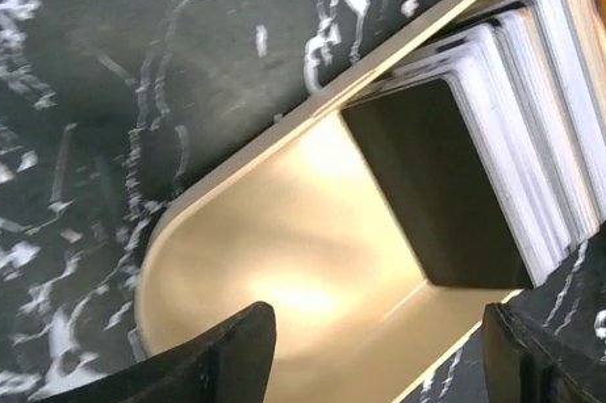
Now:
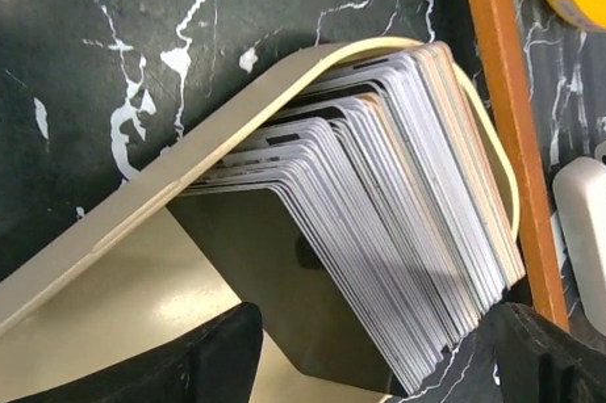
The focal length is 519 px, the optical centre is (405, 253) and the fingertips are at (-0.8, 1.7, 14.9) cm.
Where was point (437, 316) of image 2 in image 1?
[563, 215]
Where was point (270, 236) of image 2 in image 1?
[431, 130]
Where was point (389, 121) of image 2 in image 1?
[535, 32]
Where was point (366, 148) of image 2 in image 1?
[516, 52]
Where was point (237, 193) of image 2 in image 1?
[410, 89]
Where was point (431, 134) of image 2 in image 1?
[567, 48]
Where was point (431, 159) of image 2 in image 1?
[566, 69]
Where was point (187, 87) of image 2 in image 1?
[364, 24]
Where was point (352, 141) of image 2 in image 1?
[507, 44]
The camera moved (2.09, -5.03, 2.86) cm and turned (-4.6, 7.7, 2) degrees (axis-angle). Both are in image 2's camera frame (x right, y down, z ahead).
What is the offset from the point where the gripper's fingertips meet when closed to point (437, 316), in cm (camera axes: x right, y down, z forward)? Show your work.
Match in image 1: (563, 215)
Lens distortion: small
With the camera's turn undone = (563, 215) rotated by (4.6, -7.7, -2) degrees = (488, 170)
Disparity in y = 170 - 316 = -146 px
Pixels from centre = 170 - 253 = -83 px
Depth = (focal length × move down - pixels from centre × move ahead) / disparity = (519 × (-5.03) - (-83) × 2.86) / (-146) = (-2610.57 - (-237.38)) / (-146) = -2373.19 / (-146) = 16.3 cm
Right of the camera = (x - centre x) × depth / focal length = (437 - 405) × 16.3 / 519 = 1.0 cm
Down from the camera = (y - centre y) × depth / focal length = (316 - 253) × 16.3 / 519 = 2.0 cm
Offset = (right, down, depth) - fingertips = (1.0, 2.0, 16.3) - (-0.8, 1.7, 14.9) = (1.8, 0.3, 1.4) cm
Between the fingers? maybe
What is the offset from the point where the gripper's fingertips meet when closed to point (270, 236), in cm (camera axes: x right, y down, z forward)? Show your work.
Match in image 1: (431, 130)
Lens distortion: small
With the camera's turn undone = (431, 130) rotated by (4.6, -7.7, -2) degrees = (356, 85)
Disparity in y = 85 - 236 = -151 px
Pixels from centre = 85 - 253 = -168 px
Depth = (focal length × move down - pixels from centre × move ahead) / disparity = (519 × (-5.03) - (-168) × 2.86) / (-151) = (-2610.57 - (-480.48)) / (-151) = -2130.09 / (-151) = 14.1 cm
Right of the camera = (x - centre x) × depth / focal length = (270 - 405) × 14.1 / 519 = -3.7 cm
Down from the camera = (y - centre y) × depth / focal length = (236 - 253) × 14.1 / 519 = -0.5 cm
Offset = (right, down, depth) - fingertips = (-3.7, -0.5, 14.1) - (-0.8, 1.7, 14.9) = (-2.9, -2.2, -0.8) cm
Between the fingers? no
